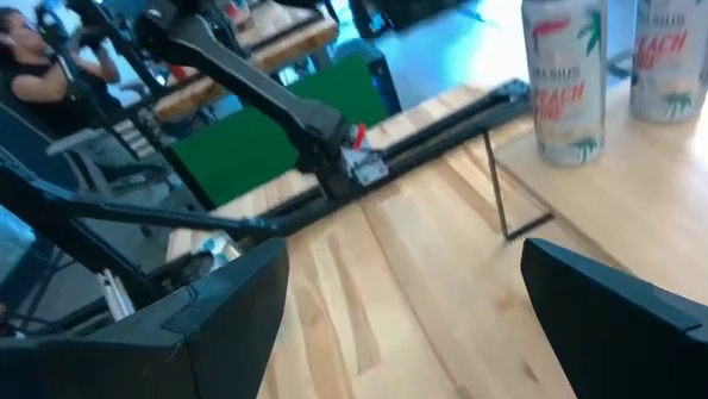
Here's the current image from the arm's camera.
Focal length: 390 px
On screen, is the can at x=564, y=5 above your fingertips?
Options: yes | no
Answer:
yes
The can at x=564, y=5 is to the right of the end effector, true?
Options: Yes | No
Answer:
Yes
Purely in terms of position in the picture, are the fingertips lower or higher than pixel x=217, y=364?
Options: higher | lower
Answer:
higher
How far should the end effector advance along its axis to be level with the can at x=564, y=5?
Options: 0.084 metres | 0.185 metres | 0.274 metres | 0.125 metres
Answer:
0.185 metres
